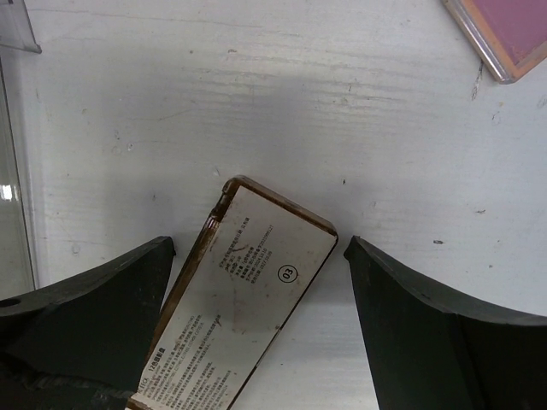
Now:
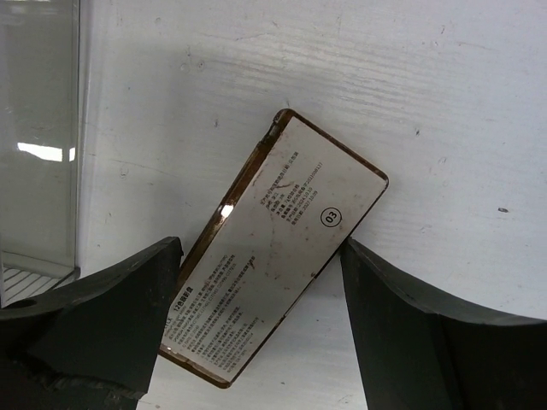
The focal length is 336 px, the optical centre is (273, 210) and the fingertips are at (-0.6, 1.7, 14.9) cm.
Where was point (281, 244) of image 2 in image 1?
[243, 302]
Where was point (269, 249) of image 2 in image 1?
[233, 307]
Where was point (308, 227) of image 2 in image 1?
[268, 284]
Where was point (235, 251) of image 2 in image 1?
[201, 311]
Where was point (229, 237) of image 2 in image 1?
[194, 300]
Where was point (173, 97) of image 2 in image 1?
[110, 178]
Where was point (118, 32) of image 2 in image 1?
[50, 126]
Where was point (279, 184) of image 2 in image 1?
[235, 248]
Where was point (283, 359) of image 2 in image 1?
[257, 403]
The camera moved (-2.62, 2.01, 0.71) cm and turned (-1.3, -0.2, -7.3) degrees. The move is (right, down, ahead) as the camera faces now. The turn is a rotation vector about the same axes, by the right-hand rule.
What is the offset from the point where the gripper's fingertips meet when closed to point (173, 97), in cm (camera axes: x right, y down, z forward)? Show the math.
In image 1: (110, 178)
Lens distortion: small
Without the rotation = (110, 178) rotated by (1.3, 0.2, 7.3) degrees = (117, 150)
Shift in x = 117 - 173 = -56 px
Pixels from centre = 117 - 273 = -156 px
Depth = (focal length · move right - pixels from centre · move ahead) / shift = (336 · (-2.62) - (-156) · 0.71) / (-56) = (-880.32 - (-110.76)) / (-56) = -769.56 / (-56) = 13.7 cm
Right of the camera = (x - centre x) · depth / focal length = (173 - 273) · 13.7 / 336 = -4.1 cm
Down from the camera = (y - centre y) · depth / focal length = (97 - 210) · 13.7 / 336 = -4.6 cm
From the fingertips = (right, down, depth) - fingertips = (-4.1, -4.6, 13.7) - (-0.6, 1.7, 14.9) = (-3.5, -6.3, -1.2) cm
Would the fingertips close on that exact spot? no
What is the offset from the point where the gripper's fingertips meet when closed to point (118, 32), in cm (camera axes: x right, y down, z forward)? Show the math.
In image 1: (50, 126)
Lens distortion: small
Without the rotation = (50, 126) rotated by (1.3, 0.2, 7.3) degrees = (63, 90)
Shift in y = 90 - 32 = 58 px
Pixels from centre = 90 - 210 = -120 px
Depth = (focal length · move down - pixels from centre · move ahead) / shift = (336 · 2.01 - (-120) · 0.71) / 58 = (675.36 - (-85.2)) / 58 = 760.56 / 58 = 13.1 cm
Right of the camera = (x - centre x) · depth / focal length = (118 - 273) · 13.1 / 336 = -6.0 cm
Down from the camera = (y - centre y) · depth / focal length = (32 - 210) · 13.1 / 336 = -6.9 cm
From the fingertips = (right, down, depth) - fingertips = (-6.0, -6.9, 13.1) - (-0.6, 1.7, 14.9) = (-5.4, -8.6, -1.8) cm
Would the fingertips close on that exact spot? no
